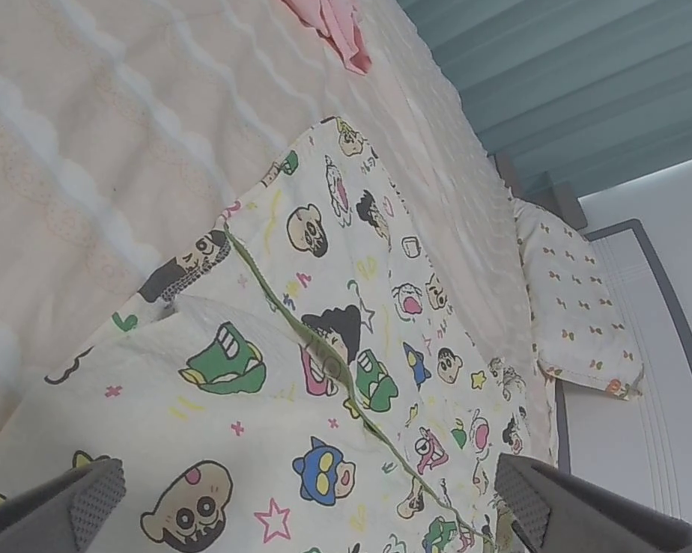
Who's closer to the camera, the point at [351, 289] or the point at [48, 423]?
point at [48, 423]
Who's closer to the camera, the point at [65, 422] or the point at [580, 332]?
point at [65, 422]
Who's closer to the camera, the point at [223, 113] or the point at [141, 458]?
point at [141, 458]
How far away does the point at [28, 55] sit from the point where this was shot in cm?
13.9
